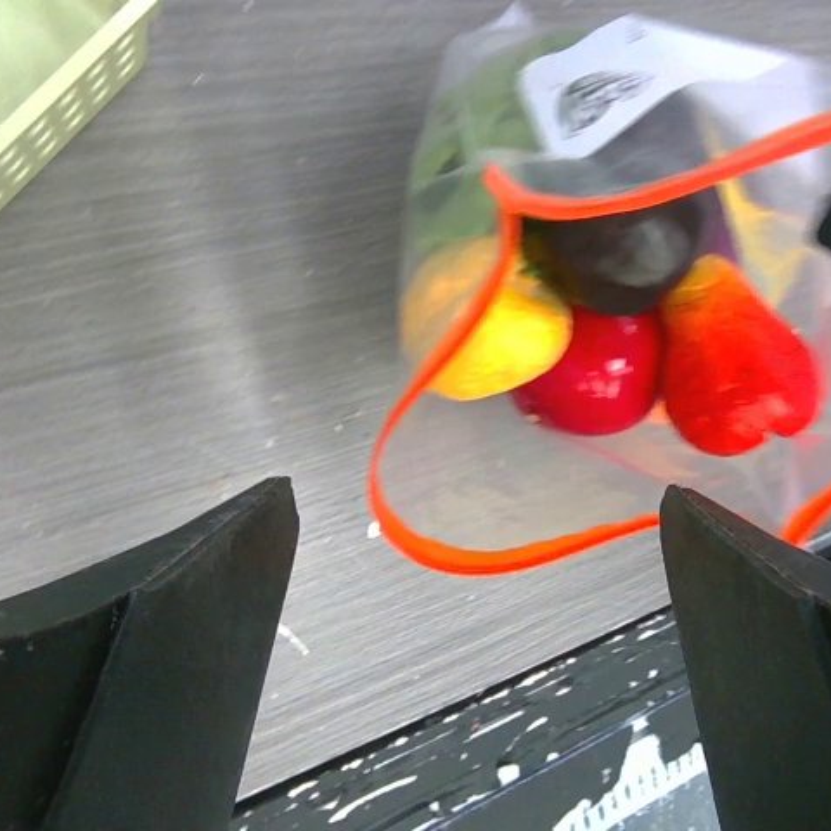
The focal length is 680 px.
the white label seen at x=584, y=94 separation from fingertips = 11.4 cm
